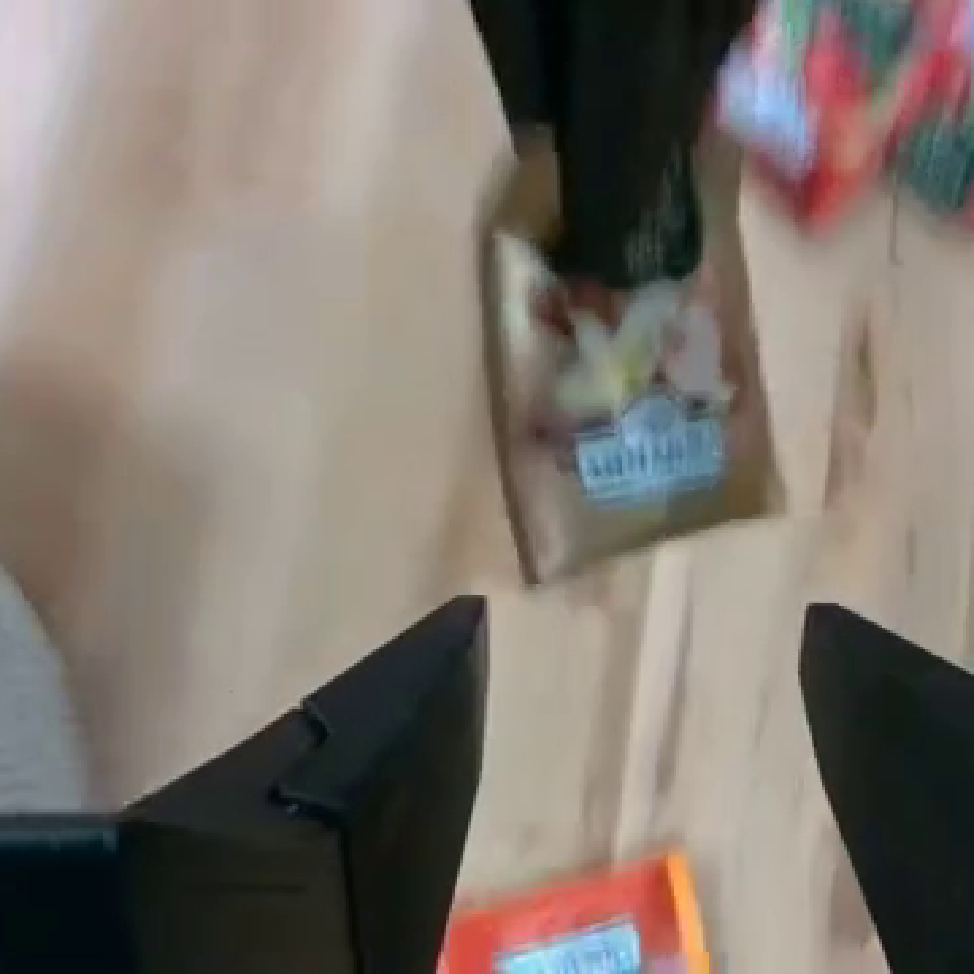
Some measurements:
The TCP reaches the brownish sachet at (623,369) after a tool-frame translation of 0 cm to the left, 2 cm up and 6 cm forward.
The TCP reaches the red sachet at (607,923) after a tool-frame translation of 1 cm to the left, 11 cm down and 6 cm forward.
